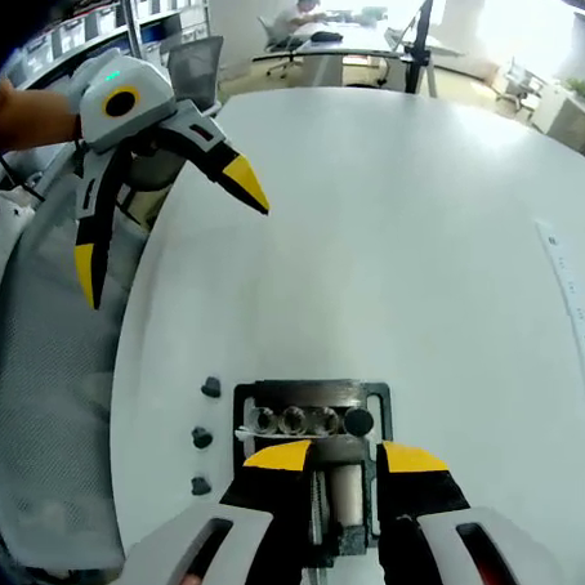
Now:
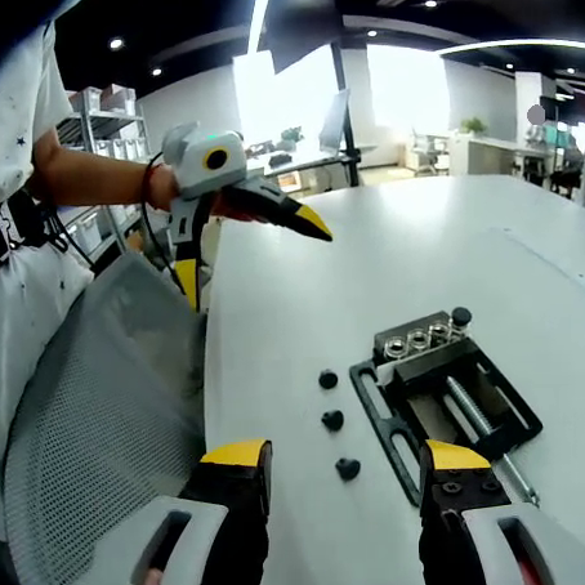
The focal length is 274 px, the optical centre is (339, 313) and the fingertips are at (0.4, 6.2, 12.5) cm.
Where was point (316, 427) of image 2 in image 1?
[188, 434]
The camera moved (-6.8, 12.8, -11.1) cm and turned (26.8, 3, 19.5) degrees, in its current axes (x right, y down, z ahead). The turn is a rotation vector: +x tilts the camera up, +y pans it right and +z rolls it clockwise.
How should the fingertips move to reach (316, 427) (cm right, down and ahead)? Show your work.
In image 1: (188, 434)
Lens distortion: too large to triangulate
Depth ≈ 23.1 cm
Right of the camera ≈ -2.1 cm
Down from the camera ≈ 10.2 cm
From the fingertips = (right, down, depth) - fingertips = (-2.1, 10.2, 23.1) - (0.4, 6.2, 12.5) = (-2.5, 4.0, 10.6) cm
Between the fingers? no
